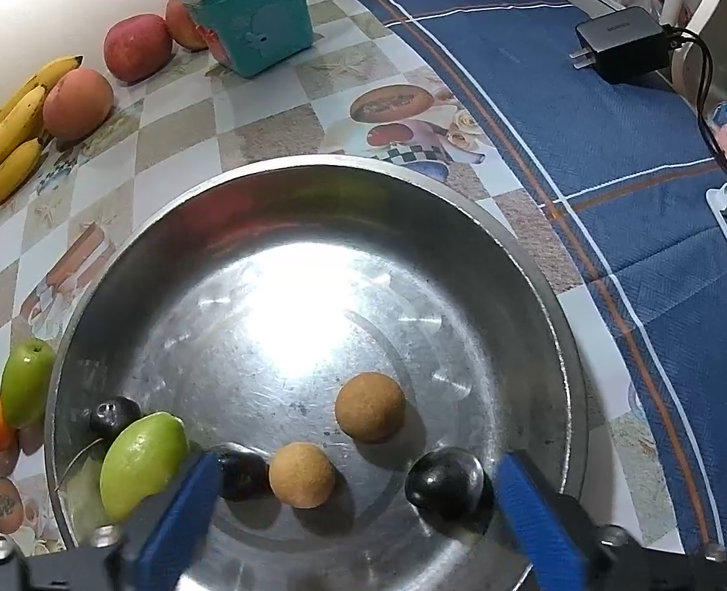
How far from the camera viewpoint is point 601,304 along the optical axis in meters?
0.168

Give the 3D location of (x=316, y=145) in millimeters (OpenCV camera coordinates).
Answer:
(-28, -91, 232)

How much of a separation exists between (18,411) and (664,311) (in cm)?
35.5

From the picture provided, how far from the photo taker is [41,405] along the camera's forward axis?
0.567ft

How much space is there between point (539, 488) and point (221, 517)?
136mm

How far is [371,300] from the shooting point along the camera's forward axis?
0.185m

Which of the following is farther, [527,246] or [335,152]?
[335,152]

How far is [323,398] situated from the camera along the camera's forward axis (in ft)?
0.554

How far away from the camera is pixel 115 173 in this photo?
0.259 m

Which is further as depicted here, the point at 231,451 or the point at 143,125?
the point at 143,125

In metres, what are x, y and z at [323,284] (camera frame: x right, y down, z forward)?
(-0.019, -0.005, 0.191)

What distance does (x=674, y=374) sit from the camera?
148mm

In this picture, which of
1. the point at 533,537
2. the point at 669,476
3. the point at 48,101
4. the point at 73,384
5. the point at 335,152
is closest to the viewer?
the point at 533,537

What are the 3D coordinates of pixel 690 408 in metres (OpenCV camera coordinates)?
(0.157, 0.047, 0.139)

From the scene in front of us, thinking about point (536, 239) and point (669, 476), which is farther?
point (536, 239)

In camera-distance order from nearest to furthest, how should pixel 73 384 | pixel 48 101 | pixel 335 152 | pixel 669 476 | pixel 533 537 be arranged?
1. pixel 533 537
2. pixel 669 476
3. pixel 73 384
4. pixel 335 152
5. pixel 48 101

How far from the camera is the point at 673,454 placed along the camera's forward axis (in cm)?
13.3

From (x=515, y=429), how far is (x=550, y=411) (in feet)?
0.062

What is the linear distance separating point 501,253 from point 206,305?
0.469 ft

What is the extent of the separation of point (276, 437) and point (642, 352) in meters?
0.174

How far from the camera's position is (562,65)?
9.86 inches

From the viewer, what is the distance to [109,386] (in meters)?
0.175
